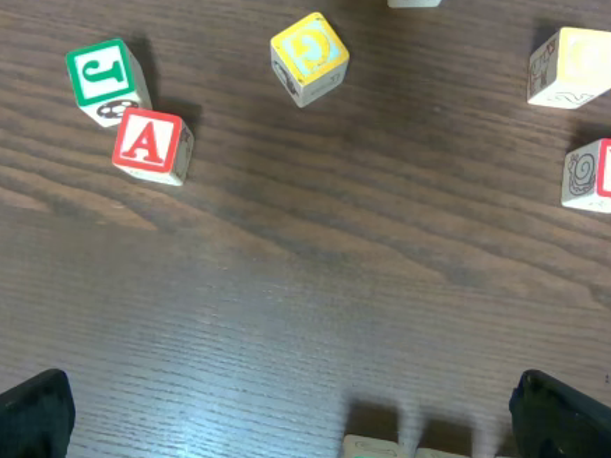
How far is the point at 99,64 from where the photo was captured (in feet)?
0.735

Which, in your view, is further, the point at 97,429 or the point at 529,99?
the point at 529,99

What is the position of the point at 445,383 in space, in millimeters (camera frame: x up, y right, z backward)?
(-83, 75, -245)

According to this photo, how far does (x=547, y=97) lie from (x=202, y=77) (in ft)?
0.626

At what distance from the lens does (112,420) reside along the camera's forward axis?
23.7 cm

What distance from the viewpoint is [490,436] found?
243 millimetres

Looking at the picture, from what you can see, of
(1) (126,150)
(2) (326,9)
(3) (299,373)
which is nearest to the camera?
(1) (126,150)

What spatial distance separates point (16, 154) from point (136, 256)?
0.091 metres

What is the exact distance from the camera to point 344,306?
248 mm

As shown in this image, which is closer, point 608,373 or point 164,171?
point 164,171

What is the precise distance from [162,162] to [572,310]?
23.1 centimetres

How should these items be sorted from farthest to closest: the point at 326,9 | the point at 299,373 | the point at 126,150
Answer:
the point at 326,9
the point at 299,373
the point at 126,150

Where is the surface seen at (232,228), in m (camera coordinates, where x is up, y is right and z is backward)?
(0.000, -0.040, -0.250)

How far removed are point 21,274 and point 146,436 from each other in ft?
0.368

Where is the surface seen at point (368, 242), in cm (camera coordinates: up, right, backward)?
(-0.7, 3.4, -25.1)

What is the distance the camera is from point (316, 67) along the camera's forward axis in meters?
0.228

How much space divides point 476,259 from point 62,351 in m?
0.232

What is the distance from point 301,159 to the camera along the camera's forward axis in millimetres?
255

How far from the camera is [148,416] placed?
23.8cm

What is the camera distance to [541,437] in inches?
3.20

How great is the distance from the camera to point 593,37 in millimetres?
233

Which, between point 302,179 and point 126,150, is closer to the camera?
point 126,150

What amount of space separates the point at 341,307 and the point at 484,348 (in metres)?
0.080
